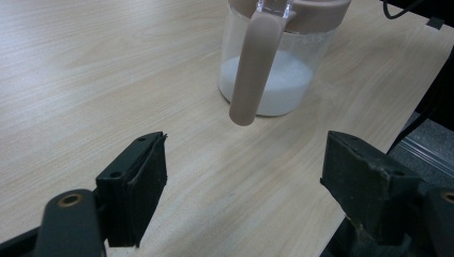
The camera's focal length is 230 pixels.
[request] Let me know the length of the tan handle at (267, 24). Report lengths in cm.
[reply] 6.9 cm
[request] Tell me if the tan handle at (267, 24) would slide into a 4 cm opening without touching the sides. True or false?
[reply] True
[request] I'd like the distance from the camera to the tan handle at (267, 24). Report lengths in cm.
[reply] 11.7 cm
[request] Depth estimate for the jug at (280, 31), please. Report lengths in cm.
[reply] 11.9 cm
